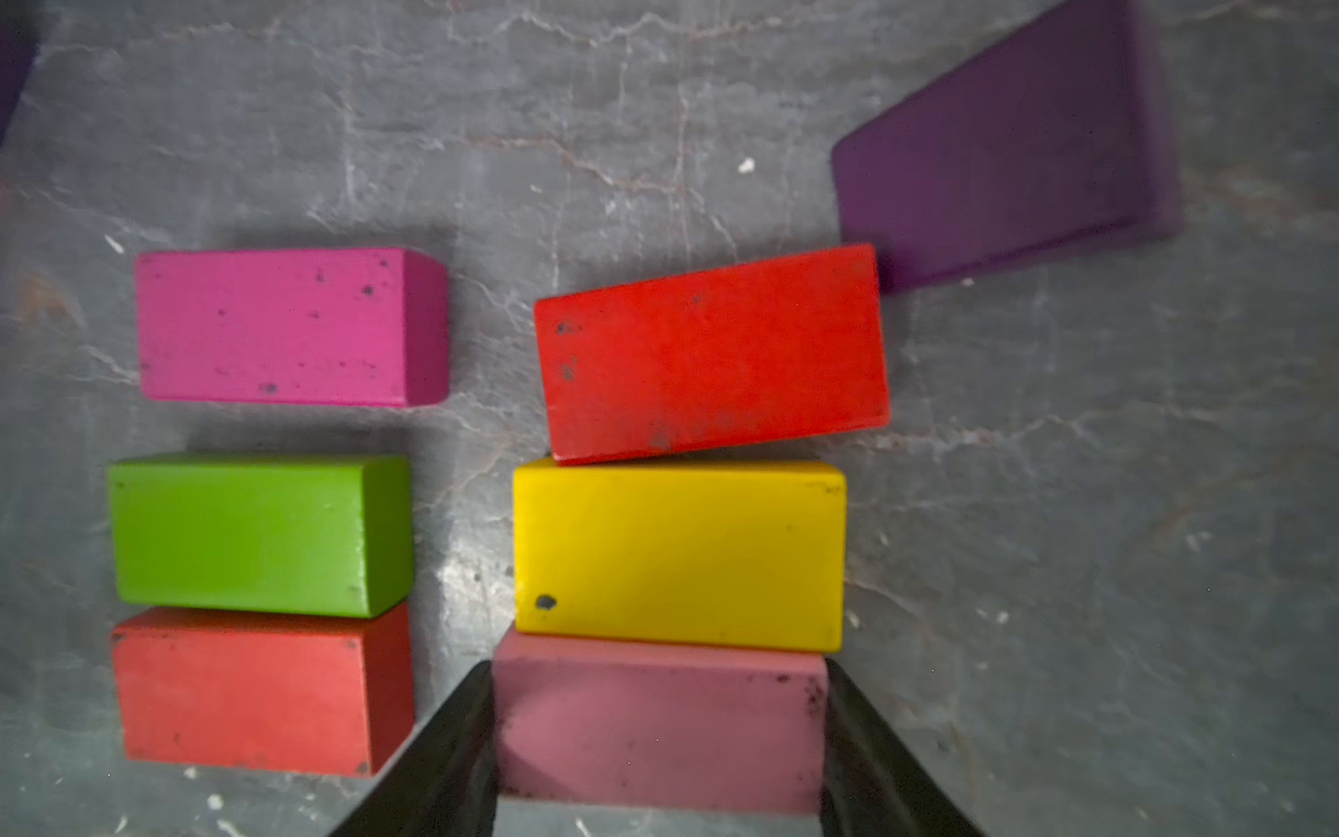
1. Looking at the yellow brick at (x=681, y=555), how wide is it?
0.031 m.
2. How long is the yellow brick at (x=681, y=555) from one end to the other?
0.060 m.
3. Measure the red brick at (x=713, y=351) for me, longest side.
0.060 m.
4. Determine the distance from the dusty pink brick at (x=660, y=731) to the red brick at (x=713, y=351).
0.064 m.
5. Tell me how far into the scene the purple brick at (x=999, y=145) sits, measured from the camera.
0.070 m.
